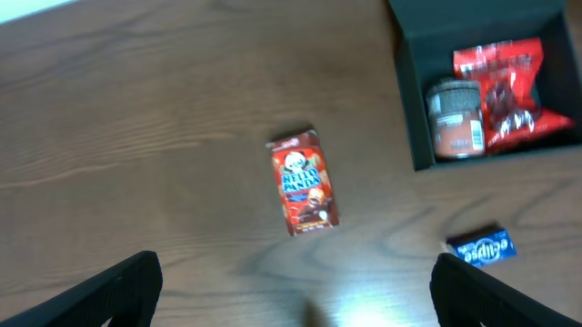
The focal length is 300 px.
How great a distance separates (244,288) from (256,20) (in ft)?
1.51

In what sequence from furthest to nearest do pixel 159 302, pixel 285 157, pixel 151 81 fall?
pixel 151 81, pixel 159 302, pixel 285 157

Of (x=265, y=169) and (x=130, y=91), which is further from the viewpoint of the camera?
(x=130, y=91)

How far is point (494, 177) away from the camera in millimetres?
439

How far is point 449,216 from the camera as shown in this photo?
1.447 feet

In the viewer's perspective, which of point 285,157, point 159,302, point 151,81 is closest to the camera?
point 285,157

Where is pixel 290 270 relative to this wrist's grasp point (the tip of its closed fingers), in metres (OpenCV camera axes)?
(-0.002, 0.135, 0.369)

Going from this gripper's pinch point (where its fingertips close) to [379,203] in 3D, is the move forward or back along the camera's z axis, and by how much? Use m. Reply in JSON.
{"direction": "forward", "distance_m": 0.362}

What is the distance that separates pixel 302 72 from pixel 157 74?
0.27 metres

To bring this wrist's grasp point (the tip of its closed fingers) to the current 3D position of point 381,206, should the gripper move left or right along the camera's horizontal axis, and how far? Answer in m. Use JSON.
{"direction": "right", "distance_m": 0.138}

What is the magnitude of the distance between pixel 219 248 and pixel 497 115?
46.2 cm

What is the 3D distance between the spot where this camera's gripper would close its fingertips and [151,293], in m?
0.04

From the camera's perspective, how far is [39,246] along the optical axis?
1.742ft

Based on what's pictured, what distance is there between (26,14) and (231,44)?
1.482 feet

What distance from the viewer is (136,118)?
0.54 meters

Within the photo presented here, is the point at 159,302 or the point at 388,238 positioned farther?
the point at 159,302

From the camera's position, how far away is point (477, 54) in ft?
1.42

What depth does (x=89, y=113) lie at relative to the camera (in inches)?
21.68

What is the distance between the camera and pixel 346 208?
46.3cm

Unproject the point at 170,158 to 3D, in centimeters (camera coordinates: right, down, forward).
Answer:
(-21.4, -0.8, 51.6)

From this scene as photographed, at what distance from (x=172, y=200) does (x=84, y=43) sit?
14.48 inches

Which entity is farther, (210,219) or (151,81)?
(151,81)

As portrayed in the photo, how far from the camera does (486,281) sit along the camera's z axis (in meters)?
0.07

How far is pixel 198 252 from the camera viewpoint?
488mm

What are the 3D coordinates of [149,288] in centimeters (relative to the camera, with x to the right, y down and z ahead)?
(-4.5, 3.9, 9.1)

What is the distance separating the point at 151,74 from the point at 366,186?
0.43 meters

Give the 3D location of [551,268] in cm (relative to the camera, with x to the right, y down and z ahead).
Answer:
(36.6, 14.9, 41.4)
